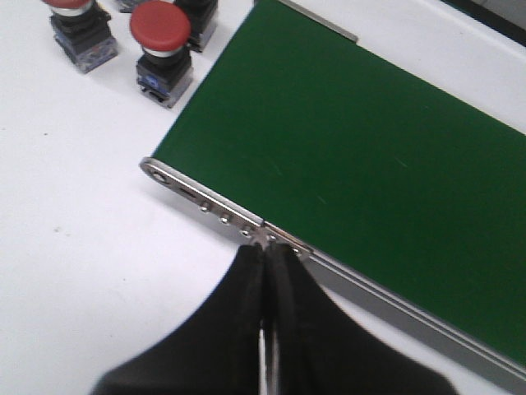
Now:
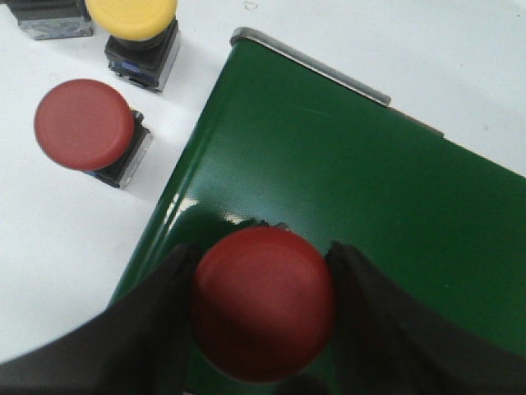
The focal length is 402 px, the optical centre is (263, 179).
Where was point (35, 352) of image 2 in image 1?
on the gripper
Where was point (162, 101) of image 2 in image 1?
[202, 58]
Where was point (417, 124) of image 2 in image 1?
[377, 57]
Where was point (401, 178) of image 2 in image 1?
[366, 87]
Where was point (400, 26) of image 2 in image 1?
[374, 31]
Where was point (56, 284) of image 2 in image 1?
[110, 165]
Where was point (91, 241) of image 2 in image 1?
[139, 140]
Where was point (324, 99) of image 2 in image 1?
[314, 33]
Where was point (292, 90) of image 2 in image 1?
[293, 26]
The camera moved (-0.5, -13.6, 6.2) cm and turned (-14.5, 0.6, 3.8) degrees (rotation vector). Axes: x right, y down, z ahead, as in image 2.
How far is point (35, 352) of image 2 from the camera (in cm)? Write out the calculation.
Same point in image 1: it moves with the camera, so can't triangulate
Estimated depth ~ 6.7 cm
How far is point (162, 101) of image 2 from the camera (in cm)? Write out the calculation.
Same point in image 1: (202, 58)
Lens distortion: small
With the camera's turn undone = (202, 58) rotated by (14.5, -0.6, -3.8) degrees = (178, -60)
Parallax in y = -60 - 101 = -161 px
Pixels from centre = -60 - 179 = -239 px
Depth = (focal length * move down - pixels from centre * move ahead) / parallax = (402 * (-13.6) - (-239) * 6.2) / (-161) = (-5467.2 - (-1481.8)) / (-161) = -3985.4 / (-161) = 24.8 cm
